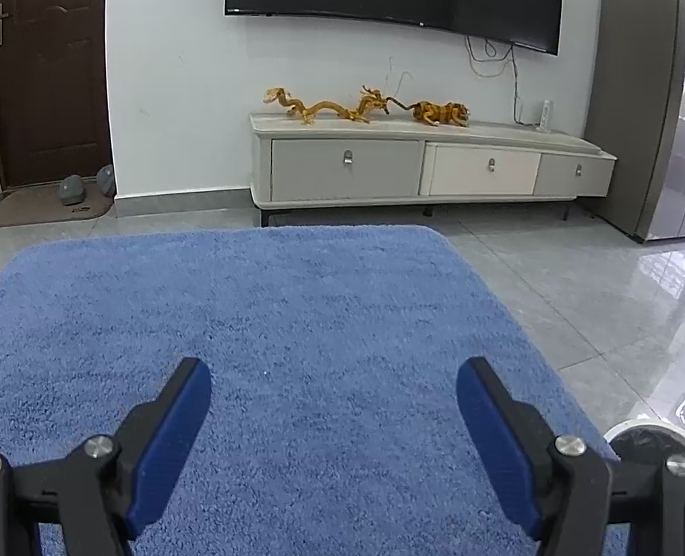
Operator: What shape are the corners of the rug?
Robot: The rug's visible far corners are rounded.
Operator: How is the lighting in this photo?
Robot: The room is fairly bright, with light reflecting off the glossy floor tiles at the right.
Operator: Depth to the blue fluffy cloth at (233, 391), please. Use cm. A rough figure will do. Don't use digits.
Robot: Twenty-nine centimetres
Operator: i need the depth for point (469, 60)
Use cm. A rough figure will do. Don't use digits.
Robot: One hundred sixty-one centimetres
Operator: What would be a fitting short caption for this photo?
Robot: Robot gripper in a living room
Operator: Depth reading at point (164, 322) in cm? A rough figure will do. Don't use digits.
Robot: Thirty-five centimetres
